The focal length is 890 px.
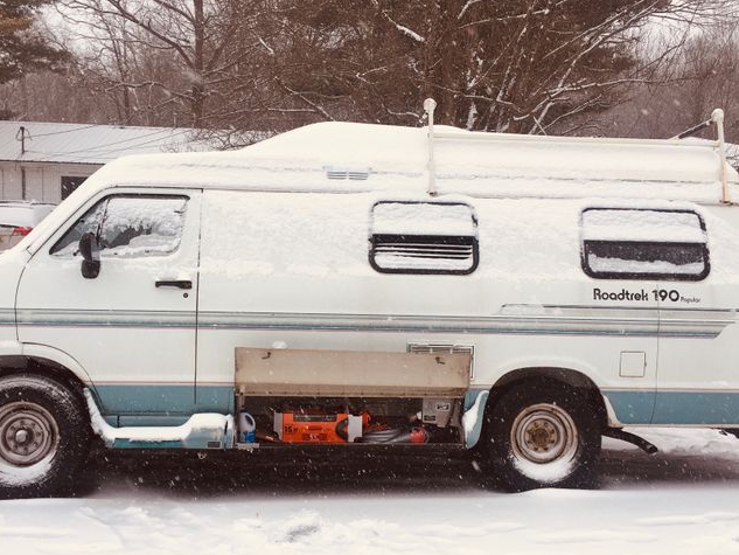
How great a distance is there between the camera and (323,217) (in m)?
6.32

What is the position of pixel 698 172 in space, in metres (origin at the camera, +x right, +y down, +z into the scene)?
(2.42, -0.77, 6.64)

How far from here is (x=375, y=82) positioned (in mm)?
13353

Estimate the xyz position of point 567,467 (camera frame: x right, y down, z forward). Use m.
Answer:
(1.42, 1.36, 6.40)

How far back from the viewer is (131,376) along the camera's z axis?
6.11 m

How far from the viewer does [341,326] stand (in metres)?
6.20

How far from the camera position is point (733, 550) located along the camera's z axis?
5.08 metres

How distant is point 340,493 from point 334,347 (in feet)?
3.61

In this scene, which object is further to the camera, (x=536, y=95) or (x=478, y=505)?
(x=536, y=95)

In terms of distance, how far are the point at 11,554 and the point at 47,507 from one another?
2.98 ft

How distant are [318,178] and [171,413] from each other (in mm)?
1951

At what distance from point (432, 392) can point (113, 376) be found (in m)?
2.21

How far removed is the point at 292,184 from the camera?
20.9 ft

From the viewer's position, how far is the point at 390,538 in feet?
17.3

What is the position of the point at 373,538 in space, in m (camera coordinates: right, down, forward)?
(0.02, 1.54, 5.25)

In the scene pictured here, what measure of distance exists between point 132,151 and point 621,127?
86.2 feet

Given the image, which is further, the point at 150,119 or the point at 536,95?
the point at 150,119

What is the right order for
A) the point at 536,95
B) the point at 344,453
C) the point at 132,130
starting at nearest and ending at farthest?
the point at 344,453
the point at 536,95
the point at 132,130

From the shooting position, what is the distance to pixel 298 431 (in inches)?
246

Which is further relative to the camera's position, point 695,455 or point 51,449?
point 695,455

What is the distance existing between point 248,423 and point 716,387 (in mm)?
3334

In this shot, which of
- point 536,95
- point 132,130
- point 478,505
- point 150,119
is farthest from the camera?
point 150,119

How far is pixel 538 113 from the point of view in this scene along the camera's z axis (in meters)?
14.8
